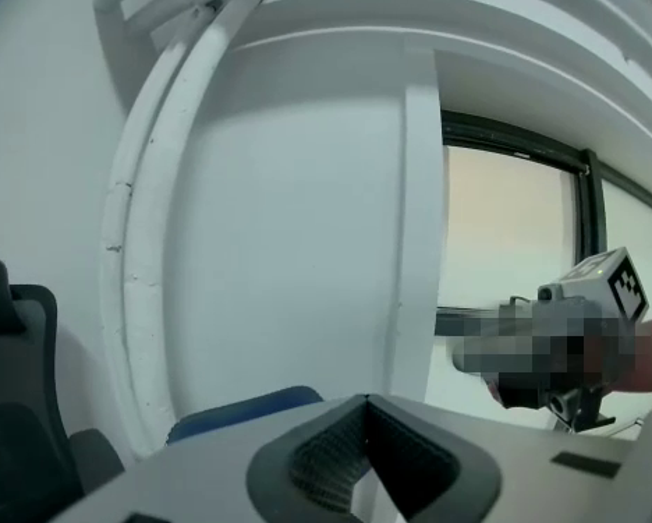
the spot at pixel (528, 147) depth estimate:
614 mm.
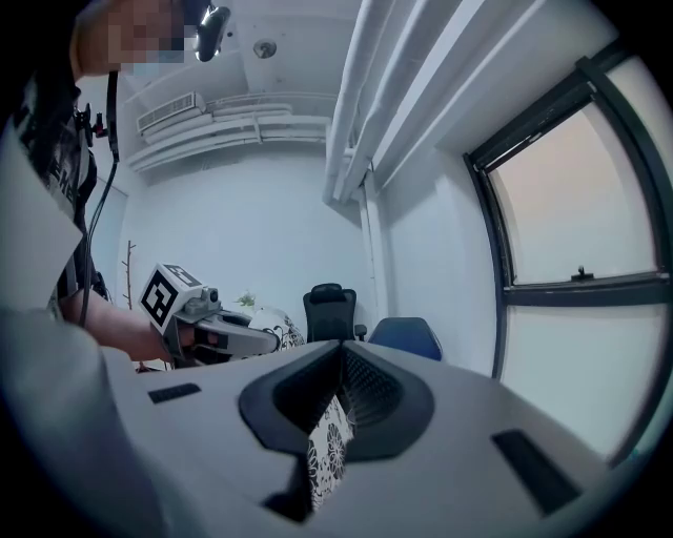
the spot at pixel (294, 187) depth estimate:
1728 mm.
